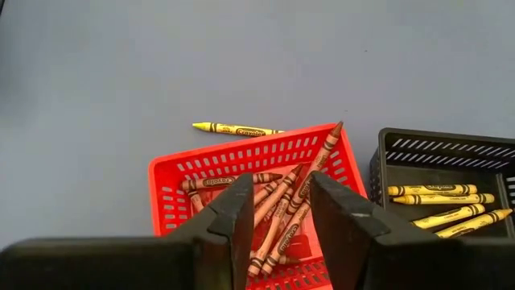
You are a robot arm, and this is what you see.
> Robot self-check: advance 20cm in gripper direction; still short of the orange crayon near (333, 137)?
No.
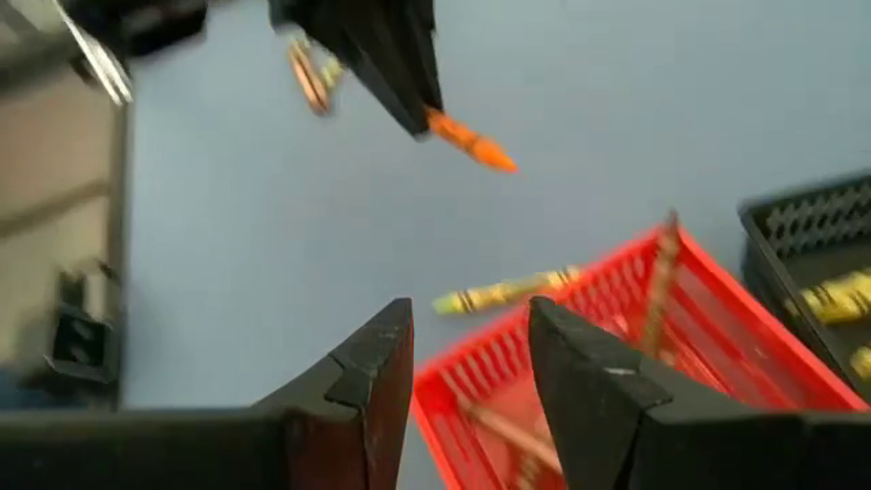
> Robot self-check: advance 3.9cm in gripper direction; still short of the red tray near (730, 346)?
Yes.
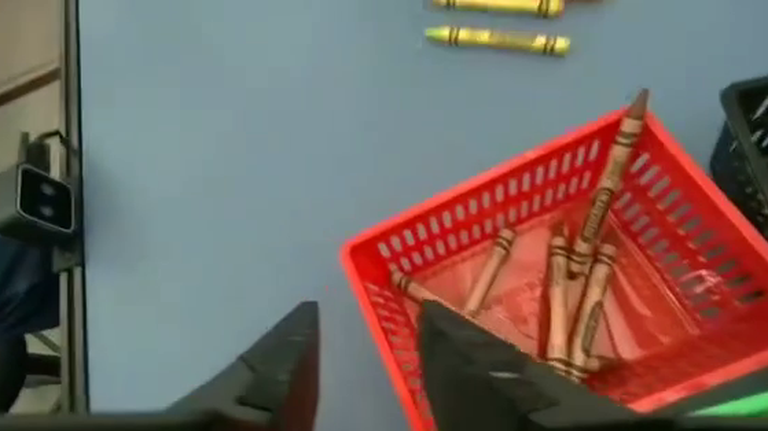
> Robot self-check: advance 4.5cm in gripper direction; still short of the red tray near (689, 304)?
Yes.
